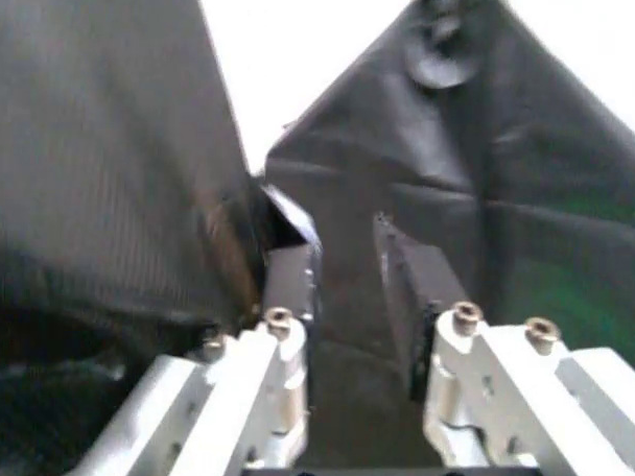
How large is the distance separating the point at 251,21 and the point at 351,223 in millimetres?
225

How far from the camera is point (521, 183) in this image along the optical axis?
0.244 metres

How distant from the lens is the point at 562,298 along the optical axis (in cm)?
22.9

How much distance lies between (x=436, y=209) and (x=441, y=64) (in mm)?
87

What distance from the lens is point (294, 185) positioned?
0.325m

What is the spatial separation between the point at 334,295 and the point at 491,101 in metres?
0.174

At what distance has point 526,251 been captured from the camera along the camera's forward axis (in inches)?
9.43

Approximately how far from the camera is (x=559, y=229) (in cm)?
23.0

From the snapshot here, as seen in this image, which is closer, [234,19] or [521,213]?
[521,213]

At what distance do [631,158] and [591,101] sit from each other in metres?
0.035

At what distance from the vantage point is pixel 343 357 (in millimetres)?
317

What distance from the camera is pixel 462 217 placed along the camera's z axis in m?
0.265

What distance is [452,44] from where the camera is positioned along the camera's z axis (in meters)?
0.268

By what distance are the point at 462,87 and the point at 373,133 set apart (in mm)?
74

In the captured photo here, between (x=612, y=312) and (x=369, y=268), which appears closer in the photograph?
(x=612, y=312)

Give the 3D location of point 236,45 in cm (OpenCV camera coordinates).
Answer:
(-9.7, -17.1, 40.0)

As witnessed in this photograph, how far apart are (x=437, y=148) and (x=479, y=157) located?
0.033m

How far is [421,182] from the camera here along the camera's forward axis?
0.921ft

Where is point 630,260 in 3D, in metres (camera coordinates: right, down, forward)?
(0.193, 0.010, 0.211)

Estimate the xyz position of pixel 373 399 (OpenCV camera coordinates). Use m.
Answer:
(0.050, 0.109, 0.305)
